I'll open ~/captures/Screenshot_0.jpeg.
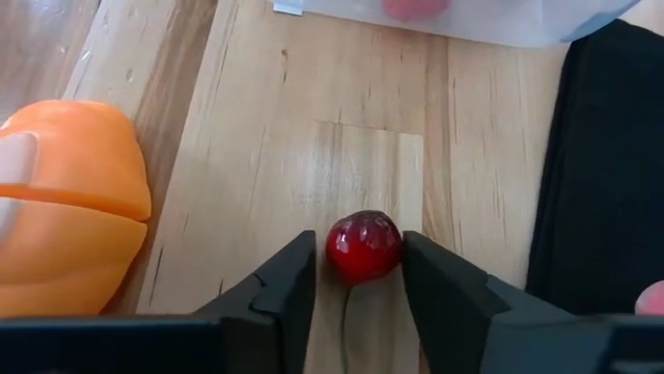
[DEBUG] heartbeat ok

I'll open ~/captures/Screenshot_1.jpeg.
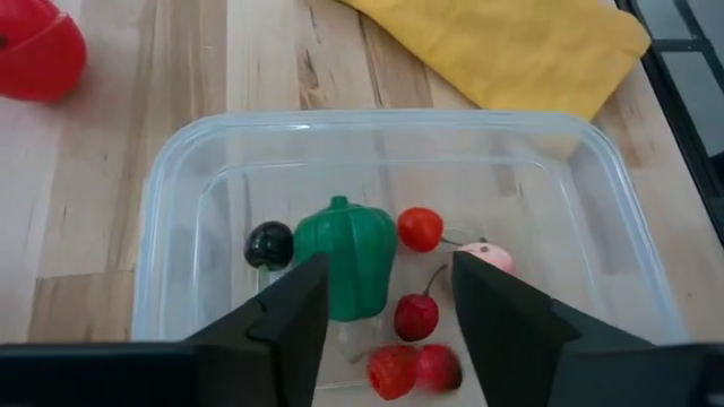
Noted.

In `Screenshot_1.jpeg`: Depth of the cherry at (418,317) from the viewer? 7.0 inches
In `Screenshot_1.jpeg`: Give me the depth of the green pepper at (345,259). 6.2 inches
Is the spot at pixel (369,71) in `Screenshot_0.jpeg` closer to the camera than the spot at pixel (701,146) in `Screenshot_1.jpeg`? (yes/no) yes
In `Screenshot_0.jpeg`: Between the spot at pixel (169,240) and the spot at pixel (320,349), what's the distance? 2.3 inches
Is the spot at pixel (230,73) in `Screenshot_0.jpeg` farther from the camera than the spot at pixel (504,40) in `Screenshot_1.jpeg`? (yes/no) no
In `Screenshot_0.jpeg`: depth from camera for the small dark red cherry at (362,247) 3.7 inches
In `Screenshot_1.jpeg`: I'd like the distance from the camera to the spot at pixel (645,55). 11.6 inches
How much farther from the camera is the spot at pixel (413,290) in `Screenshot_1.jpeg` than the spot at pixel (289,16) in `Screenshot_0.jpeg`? 2.4 inches
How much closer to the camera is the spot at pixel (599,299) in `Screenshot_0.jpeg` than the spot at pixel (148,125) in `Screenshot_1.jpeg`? 3.9 inches
